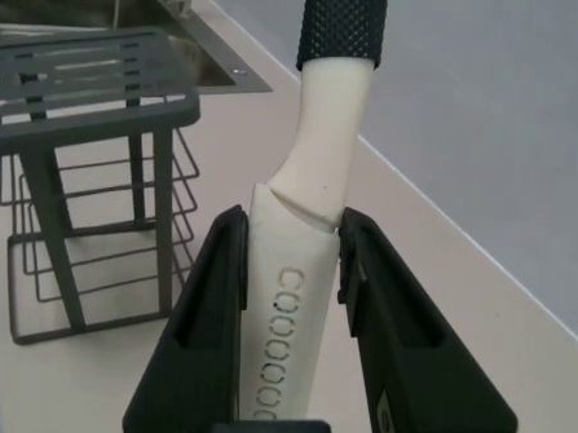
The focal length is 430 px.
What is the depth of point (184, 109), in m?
0.246
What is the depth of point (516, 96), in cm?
46.7
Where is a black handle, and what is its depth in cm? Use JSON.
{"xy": [342, 27], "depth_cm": 10.4}
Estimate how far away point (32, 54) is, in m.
0.252
